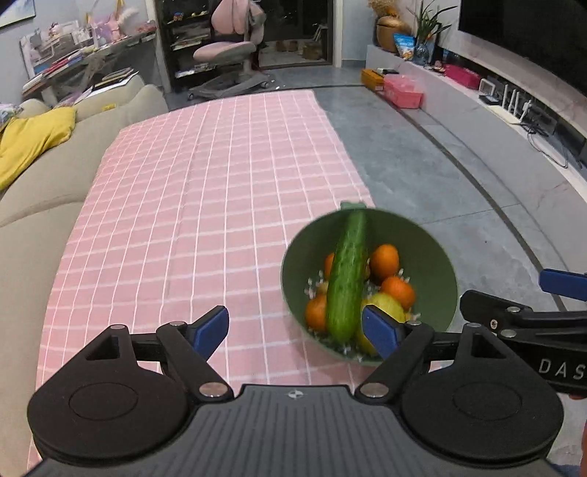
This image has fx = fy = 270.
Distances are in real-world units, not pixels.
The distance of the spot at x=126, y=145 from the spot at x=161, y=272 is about 21.5 inches.
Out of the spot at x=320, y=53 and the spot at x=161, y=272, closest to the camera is the spot at x=161, y=272.
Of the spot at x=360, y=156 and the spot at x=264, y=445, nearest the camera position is the spot at x=264, y=445.
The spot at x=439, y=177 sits 45.7 inches from the camera.
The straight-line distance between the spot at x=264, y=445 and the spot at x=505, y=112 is 68.5 inches.
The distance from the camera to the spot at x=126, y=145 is 26.6 inches.
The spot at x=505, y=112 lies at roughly 41.6 inches from the camera.
